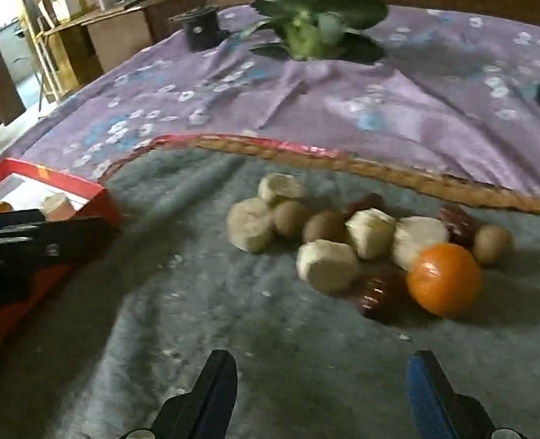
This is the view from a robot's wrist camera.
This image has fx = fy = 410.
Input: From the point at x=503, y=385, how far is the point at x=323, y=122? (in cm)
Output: around 25.1 cm
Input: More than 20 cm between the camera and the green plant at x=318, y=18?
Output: yep
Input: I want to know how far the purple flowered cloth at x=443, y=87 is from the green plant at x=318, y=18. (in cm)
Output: around 14.9 cm
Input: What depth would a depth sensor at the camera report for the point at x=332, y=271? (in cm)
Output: around 19.5 cm
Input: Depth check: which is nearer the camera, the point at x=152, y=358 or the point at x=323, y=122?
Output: the point at x=152, y=358
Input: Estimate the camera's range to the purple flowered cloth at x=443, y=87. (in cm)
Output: around 35.9 cm
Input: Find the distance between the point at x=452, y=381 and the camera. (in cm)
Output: around 15.4 cm
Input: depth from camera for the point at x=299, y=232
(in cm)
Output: around 22.6 cm
